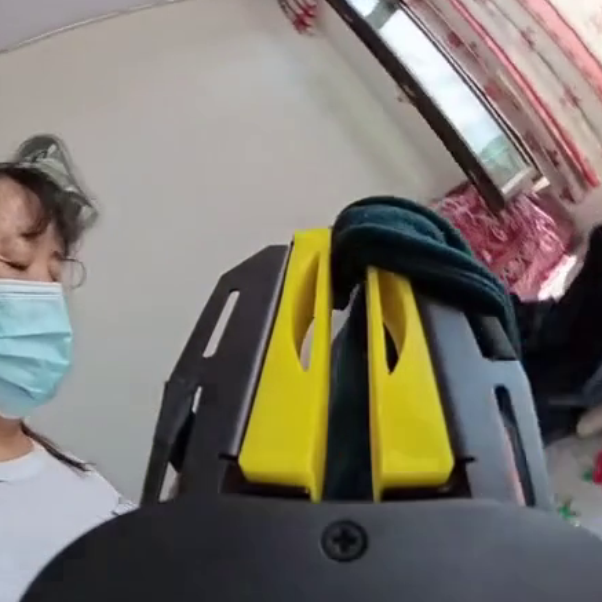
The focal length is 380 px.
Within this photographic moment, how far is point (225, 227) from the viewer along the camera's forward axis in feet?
6.678

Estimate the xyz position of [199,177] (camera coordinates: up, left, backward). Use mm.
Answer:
(675, 577, -2042)

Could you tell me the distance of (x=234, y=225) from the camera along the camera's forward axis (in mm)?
2056

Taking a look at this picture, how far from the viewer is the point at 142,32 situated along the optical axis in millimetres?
2093

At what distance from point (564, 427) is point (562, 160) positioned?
156.2 centimetres

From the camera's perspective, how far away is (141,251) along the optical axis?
1871 millimetres

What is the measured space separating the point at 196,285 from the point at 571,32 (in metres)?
2.281

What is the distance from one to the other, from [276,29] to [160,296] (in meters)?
2.147

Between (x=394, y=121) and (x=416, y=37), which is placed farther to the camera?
(x=394, y=121)

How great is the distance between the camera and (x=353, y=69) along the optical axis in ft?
8.373

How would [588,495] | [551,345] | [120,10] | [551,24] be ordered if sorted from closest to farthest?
[588,495], [551,345], [551,24], [120,10]

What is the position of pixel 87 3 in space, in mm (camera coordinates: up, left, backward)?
(1851, 1447, -1812)

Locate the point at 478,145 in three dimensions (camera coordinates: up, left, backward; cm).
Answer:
(86.9, -101.9, -194.1)

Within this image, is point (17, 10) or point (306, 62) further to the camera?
point (306, 62)

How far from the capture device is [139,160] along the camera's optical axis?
194.8cm

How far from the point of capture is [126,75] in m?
2.006

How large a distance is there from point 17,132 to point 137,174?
0.789 metres

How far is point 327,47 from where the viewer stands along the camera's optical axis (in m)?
2.548

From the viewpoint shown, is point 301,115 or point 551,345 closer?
point 551,345

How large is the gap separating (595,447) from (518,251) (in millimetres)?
1353

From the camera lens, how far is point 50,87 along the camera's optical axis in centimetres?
182.5

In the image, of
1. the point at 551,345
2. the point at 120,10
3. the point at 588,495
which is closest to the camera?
the point at 588,495

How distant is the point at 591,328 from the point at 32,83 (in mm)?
2873
